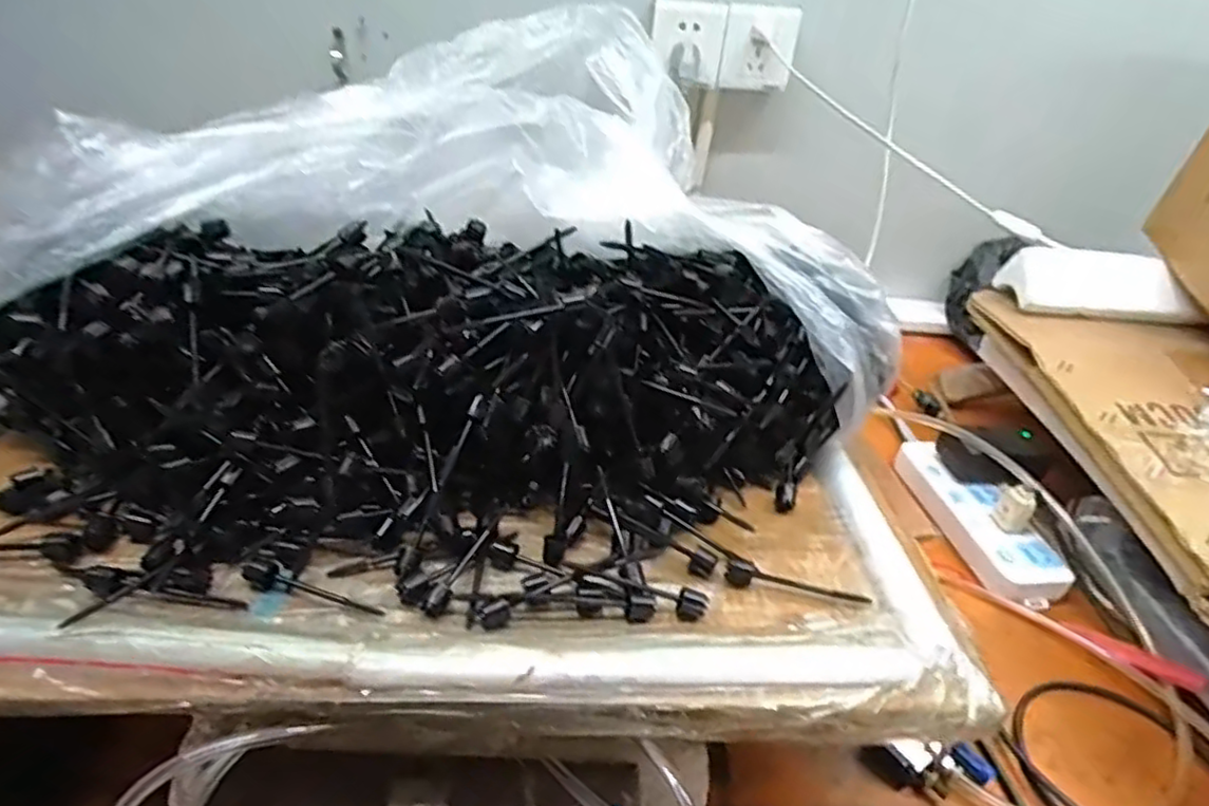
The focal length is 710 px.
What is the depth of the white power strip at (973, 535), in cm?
69.5
